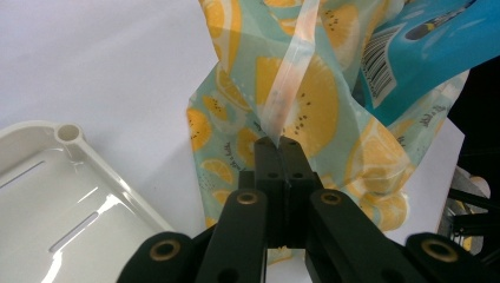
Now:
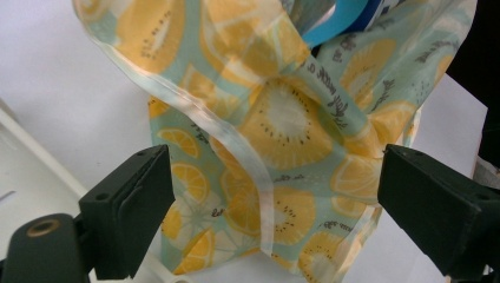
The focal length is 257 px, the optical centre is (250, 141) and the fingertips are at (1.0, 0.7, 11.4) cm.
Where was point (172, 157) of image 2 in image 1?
[214, 185]
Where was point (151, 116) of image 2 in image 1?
[194, 149]
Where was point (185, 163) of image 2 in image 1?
[224, 188]
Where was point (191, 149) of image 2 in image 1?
[227, 176]
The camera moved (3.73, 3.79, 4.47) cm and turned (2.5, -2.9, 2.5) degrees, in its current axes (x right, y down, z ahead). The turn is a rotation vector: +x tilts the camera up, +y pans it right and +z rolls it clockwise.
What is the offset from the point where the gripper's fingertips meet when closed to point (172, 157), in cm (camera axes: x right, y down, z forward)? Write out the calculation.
Match in image 1: (214, 185)
Lens distortion: small
With the camera's turn undone = (214, 185) rotated by (-2.5, 2.9, -2.5) degrees = (229, 198)
Parallax in x = 229 − 172 = 57 px
Pixels from centre = 229 − 250 = -21 px
Depth = (focal length × move right − pixels from centre × move ahead) ÷ parallax = (257 × 3.73 − (-21) × 4.47) ÷ 57 = (958.61 − (-93.87)) ÷ 57 = 1052.48 ÷ 57 = 18.5 cm
Right of the camera = (x − centre x) × depth ÷ focal length = (172 − 250) × 18.5 ÷ 257 = -5.6 cm
Down from the camera = (y − centre y) × depth ÷ focal length = (157 − 141) × 18.5 ÷ 257 = 1.2 cm
Offset = (right, down, depth) − fingertips = (-5.6, 1.2, 18.5) − (1.0, 0.7, 11.4) = (-6.6, 0.5, 7.1) cm
If I closed now, would that point be between the fingertips? no
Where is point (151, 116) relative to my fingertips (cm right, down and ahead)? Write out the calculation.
Match in image 1: (194, 149)
Lens distortion: small
With the camera's turn undone = (194, 149) rotated by (-2.5, 2.9, -2.5) degrees = (208, 162)
Parallax in x = 208 − 151 = 57 px
Pixels from centre = 208 − 250 = -42 px
Depth = (focal length × move right − pixels from centre × move ahead) ÷ parallax = (257 × 3.73 − (-42) × 4.47) ÷ 57 = (958.61 − (-187.74)) ÷ 57 = 1146.35 ÷ 57 = 20.1 cm
Right of the camera = (x − centre x) × depth ÷ focal length = (151 − 250) × 20.1 ÷ 257 = -7.7 cm
Down from the camera = (y − centre y) × depth ÷ focal length = (116 − 141) × 20.1 ÷ 257 = -2.0 cm
Offset = (right, down, depth) − fingertips = (-7.7, -2.0, 20.1) − (1.0, 0.7, 11.4) = (-8.7, -2.7, 8.7) cm
If I closed now, would that point be between the fingertips? no
